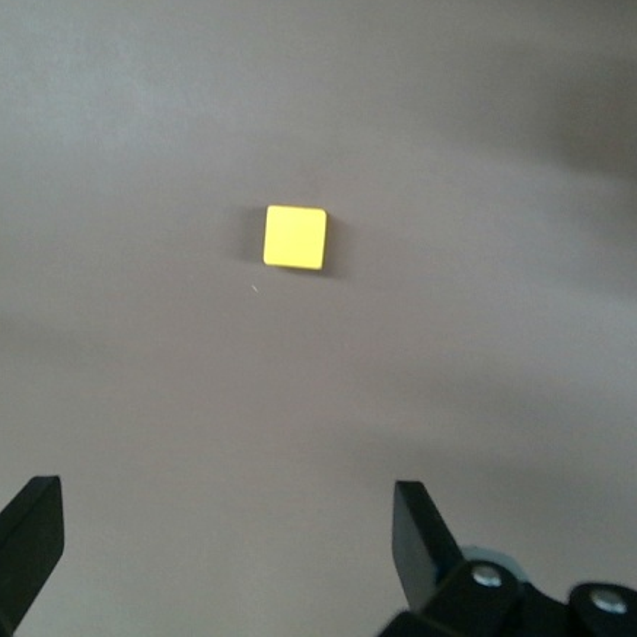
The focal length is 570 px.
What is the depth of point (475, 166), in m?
0.50
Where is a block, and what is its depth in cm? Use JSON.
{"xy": [293, 236], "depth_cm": 47.2}
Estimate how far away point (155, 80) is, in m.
0.51
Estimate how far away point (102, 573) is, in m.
0.59
